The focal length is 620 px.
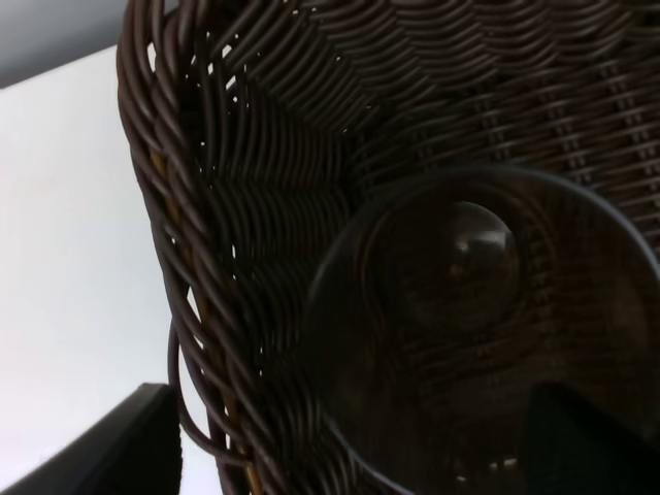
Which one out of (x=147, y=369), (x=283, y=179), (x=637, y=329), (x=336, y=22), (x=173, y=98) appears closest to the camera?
(x=173, y=98)

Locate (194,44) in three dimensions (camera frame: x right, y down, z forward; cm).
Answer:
(-3.3, -4.8, 14.6)

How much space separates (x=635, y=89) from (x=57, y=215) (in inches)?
8.37

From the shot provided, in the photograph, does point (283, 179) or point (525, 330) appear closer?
point (283, 179)

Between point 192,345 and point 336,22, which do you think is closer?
point 192,345

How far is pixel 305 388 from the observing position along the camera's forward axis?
16.6 centimetres

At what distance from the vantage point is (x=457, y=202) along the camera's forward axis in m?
0.21

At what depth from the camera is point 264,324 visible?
0.500 ft

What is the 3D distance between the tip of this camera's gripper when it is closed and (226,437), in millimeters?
37

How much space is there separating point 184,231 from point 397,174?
10.0 centimetres

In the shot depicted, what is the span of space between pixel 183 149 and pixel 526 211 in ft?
0.40

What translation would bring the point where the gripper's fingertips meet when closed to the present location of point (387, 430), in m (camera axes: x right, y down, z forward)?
(0.013, 0.028, 0.079)

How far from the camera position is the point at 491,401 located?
0.22m

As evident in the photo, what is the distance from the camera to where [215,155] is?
0.15 m

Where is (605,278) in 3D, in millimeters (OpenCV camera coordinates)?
(90, 9, 210)

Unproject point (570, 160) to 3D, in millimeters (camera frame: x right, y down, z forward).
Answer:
(78, -30, 209)

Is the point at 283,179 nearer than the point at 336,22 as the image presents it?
No

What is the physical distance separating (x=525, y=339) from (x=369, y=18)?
11.9 centimetres

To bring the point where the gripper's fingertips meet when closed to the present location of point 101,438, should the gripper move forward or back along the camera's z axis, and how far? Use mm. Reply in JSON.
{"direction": "back", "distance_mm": 28}

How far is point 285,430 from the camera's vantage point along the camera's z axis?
14.8cm

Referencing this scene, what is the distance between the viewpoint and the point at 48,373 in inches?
9.89

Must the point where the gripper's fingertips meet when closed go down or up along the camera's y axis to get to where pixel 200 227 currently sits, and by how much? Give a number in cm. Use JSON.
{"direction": "up", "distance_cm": 3.5}

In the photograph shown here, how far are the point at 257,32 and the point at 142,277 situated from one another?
12.0 centimetres

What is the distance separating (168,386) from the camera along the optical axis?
118 mm

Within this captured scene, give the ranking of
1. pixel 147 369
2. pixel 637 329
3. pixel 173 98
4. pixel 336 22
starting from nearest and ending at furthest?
pixel 173 98, pixel 336 22, pixel 637 329, pixel 147 369

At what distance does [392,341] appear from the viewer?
0.22 meters

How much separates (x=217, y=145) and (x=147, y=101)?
0.02m
